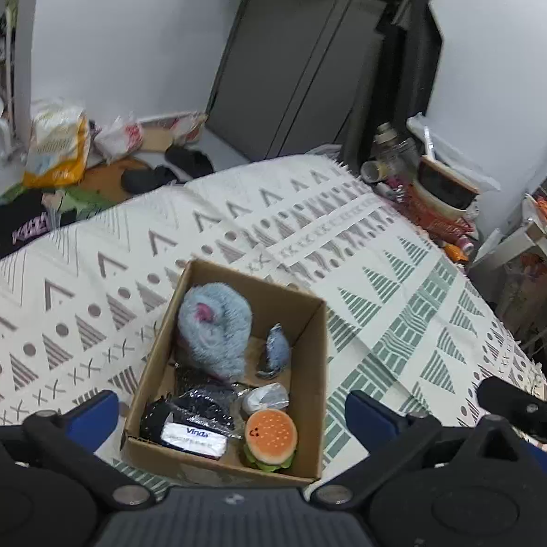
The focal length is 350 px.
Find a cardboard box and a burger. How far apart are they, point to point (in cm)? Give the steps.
Cardboard box: pixel (318, 368), depth ≈ 32.3 cm
Burger: pixel (270, 437), depth ≈ 30.5 cm
Difference across the image ≈ 7.8 cm
Depth difference = 32.3 - 30.5 = 1.8 cm
Straight-line distance = sqrt(difference across the image^2 + depth difference^2) = sqrt(7.8^2 + 1.8^2) = 8.0 cm
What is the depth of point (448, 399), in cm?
44.1
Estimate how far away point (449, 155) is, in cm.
71.8
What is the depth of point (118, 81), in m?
1.10
